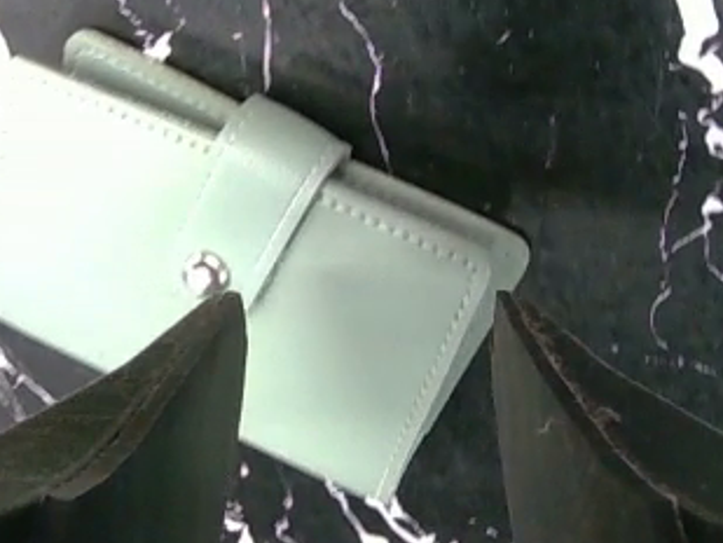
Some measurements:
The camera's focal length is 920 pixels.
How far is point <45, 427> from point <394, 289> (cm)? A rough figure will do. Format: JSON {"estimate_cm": 9}
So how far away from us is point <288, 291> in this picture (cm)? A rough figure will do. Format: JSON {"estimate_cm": 18}
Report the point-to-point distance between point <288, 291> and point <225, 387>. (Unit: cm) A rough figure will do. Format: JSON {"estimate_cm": 6}
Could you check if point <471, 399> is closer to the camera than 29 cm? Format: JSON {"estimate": true}
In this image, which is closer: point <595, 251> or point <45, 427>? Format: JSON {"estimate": "point <45, 427>"}
